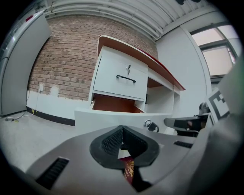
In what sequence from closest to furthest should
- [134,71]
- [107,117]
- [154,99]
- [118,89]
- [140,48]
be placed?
[107,117] < [118,89] < [134,71] < [154,99] < [140,48]

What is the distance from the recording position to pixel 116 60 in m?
0.277

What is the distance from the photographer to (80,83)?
0.676m

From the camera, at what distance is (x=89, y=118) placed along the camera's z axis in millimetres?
101

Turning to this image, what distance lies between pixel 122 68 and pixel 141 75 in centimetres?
12.8

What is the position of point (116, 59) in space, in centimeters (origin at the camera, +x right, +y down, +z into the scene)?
(-2.8, -20.2, 27.6)

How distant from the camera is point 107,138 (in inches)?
2.55

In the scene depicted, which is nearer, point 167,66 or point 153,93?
point 153,93

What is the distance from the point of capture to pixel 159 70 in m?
0.395

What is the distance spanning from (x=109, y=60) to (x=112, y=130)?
30.5cm

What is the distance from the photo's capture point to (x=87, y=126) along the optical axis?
3.96 inches

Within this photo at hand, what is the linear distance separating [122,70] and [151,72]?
26.0cm

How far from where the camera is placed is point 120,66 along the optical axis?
28.6 centimetres

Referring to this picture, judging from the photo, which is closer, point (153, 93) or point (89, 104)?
point (89, 104)

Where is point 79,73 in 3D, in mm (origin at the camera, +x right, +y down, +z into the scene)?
(-580, -322, 667)

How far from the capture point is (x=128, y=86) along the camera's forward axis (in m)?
0.304

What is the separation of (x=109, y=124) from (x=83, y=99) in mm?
772

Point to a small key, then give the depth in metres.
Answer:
[150, 125], 0.130 metres
